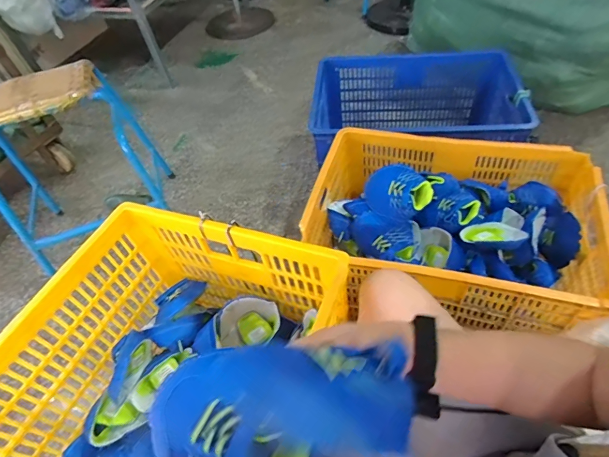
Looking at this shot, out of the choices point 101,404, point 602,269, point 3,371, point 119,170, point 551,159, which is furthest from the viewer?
point 119,170

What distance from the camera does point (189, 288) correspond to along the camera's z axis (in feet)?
2.803

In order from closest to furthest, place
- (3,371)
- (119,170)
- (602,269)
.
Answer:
1. (3,371)
2. (602,269)
3. (119,170)

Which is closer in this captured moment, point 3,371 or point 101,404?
point 3,371

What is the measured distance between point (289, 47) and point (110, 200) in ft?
4.229

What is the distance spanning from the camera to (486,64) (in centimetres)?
118.6

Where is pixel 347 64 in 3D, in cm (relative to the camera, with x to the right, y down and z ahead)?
(14.7, -55.2, 128.1)

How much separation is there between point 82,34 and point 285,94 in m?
1.470

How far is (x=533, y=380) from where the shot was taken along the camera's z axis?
0.347 m

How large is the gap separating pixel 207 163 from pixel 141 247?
2.344ft

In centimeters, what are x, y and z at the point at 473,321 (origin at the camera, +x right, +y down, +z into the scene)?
(36.2, 19.8, 79.6)

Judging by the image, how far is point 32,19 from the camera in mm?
1718

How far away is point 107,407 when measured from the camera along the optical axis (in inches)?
30.28

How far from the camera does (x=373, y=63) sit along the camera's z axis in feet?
4.162

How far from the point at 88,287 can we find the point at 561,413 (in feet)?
2.429

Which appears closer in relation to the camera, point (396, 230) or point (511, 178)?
point (396, 230)

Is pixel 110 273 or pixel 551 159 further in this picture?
pixel 551 159

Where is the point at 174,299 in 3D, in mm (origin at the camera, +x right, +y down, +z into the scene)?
(-275, 153, 834)

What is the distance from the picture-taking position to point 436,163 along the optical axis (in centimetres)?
97.6

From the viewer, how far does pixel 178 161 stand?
4.890 feet

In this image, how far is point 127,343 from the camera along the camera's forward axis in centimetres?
77.1

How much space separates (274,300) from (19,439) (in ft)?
1.577

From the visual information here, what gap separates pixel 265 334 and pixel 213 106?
1297mm
